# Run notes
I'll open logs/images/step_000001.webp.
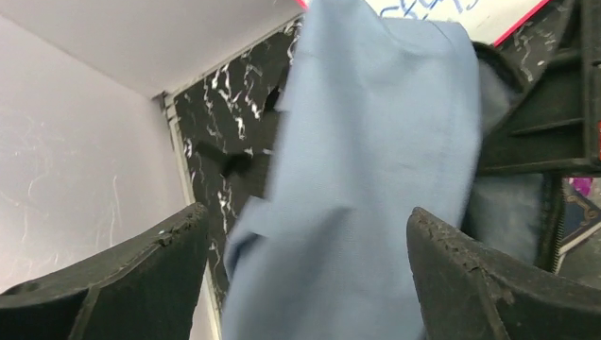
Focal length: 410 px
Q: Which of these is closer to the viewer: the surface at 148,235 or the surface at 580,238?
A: The surface at 148,235 is the nearer one.
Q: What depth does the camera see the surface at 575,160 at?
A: The surface at 575,160 sits about 20.0 centimetres away.
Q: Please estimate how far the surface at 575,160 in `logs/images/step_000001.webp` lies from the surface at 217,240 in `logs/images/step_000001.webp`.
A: 52.3 centimetres or so.
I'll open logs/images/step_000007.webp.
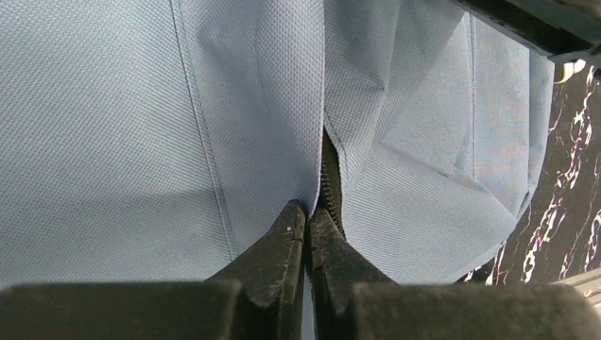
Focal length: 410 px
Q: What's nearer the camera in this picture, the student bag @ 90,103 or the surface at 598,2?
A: Should be the surface at 598,2.
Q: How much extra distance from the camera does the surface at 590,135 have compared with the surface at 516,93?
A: That's about 19.7 centimetres.
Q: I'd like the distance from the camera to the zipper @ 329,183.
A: 15.4 centimetres from the camera.
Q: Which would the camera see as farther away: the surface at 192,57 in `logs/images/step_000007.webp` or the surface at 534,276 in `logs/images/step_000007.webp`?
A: The farther one is the surface at 534,276 in `logs/images/step_000007.webp`.
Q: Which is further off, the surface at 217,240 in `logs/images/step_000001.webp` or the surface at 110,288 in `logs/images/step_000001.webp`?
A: The surface at 217,240 in `logs/images/step_000001.webp` lies farther out.
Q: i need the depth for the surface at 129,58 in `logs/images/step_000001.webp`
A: It's 70.2 centimetres away.
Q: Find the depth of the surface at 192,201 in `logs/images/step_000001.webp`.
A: It's roughly 68.1 centimetres from the lens.
